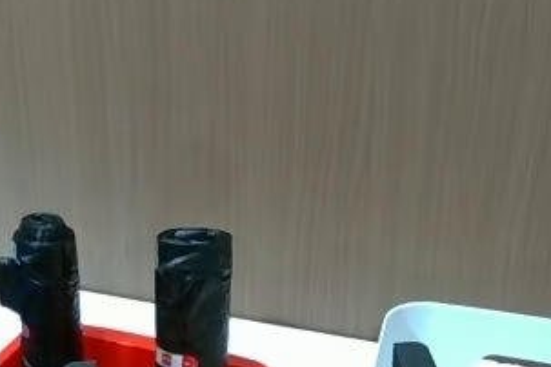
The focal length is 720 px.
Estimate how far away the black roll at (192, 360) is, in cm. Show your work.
Actual size ≈ 4.0 cm
Edge pixels: (157, 360), (224, 360)
Size in pixels = 224 − 157 = 67 px
Depth = focal length × actual size / size in pixels = 720 × 4.0 / 67 = 43.0 cm
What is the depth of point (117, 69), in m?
0.616
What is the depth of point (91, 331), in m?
0.499
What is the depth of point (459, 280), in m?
0.580
